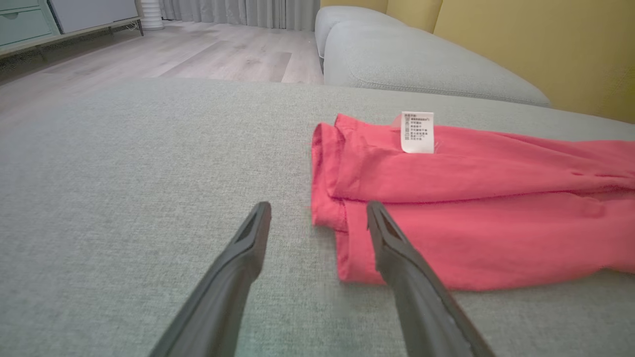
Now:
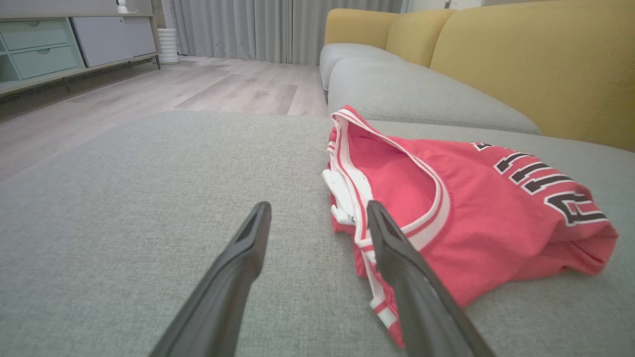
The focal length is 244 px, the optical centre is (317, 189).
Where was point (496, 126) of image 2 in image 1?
[506, 97]
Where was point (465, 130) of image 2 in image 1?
[477, 101]
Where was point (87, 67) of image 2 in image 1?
[62, 34]
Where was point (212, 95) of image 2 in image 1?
[199, 64]
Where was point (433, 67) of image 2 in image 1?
[437, 32]
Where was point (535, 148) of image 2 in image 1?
[555, 123]
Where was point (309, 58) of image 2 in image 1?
[303, 23]
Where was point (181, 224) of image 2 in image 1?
[130, 220]
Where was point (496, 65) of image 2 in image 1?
[506, 31]
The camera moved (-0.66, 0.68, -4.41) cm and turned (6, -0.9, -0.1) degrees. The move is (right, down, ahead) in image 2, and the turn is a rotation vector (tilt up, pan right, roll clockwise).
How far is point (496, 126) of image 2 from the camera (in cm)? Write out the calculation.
In image 1: (506, 97)
Lens distortion: too large to triangulate
Depth by eye ~ 62.3 cm
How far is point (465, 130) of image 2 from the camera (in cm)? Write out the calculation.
In image 1: (477, 101)
Lens distortion: small
With the camera's turn undone = (477, 101) rotated by (-6, 0.9, 0.1) degrees = (478, 128)
Shift in x = 478 - 465 = 13 px
Pixels from centre = 478 - 317 = 161 px
Depth = (focal length * move right - pixels from centre * move ahead) / shift = (244 * (-0.66) - 161 * (-4.41)) / 13 = (-161.04 - (-710.01)) / 13 = 548.97 / 13 = 42.2 cm
